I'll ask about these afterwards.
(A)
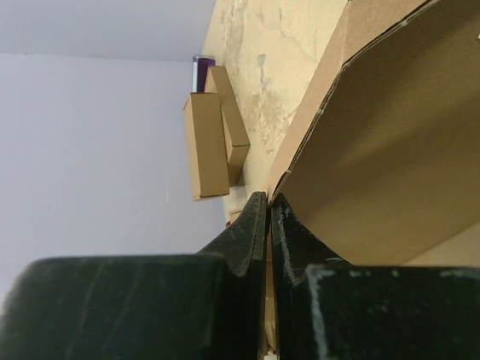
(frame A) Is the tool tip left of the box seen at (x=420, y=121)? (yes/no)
Yes.
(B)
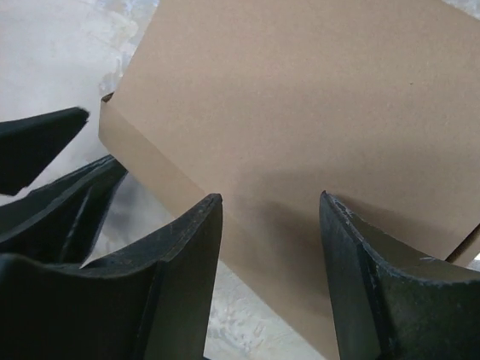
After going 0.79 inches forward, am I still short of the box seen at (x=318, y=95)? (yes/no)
Yes.
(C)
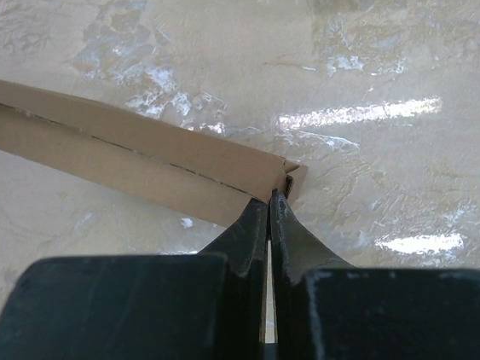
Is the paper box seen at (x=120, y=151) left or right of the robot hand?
left
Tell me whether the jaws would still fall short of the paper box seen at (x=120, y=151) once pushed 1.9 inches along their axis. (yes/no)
No.
